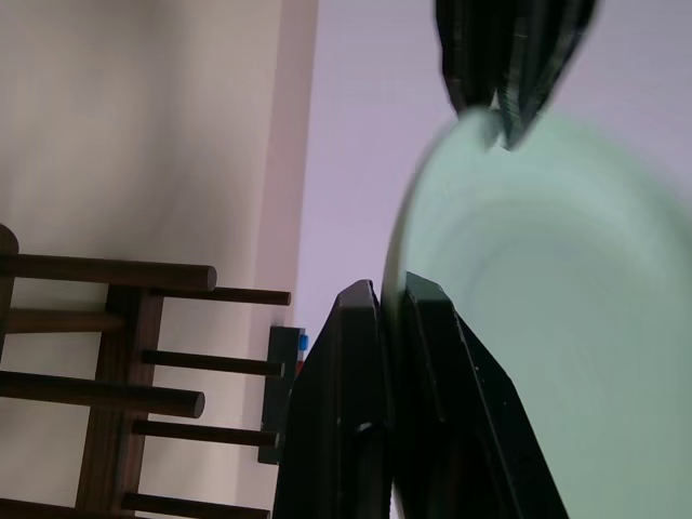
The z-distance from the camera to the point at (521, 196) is 15.0 centimetres.
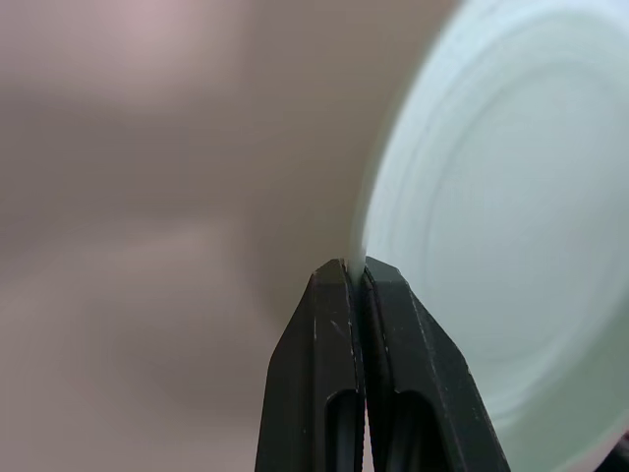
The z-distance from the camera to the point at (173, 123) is 10.6 centimetres.
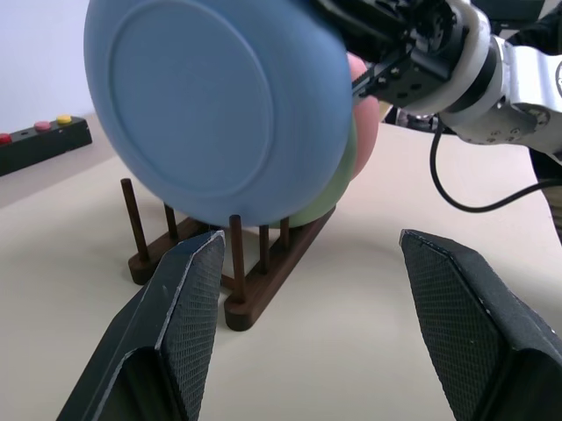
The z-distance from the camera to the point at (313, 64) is 18.1 centimetres.
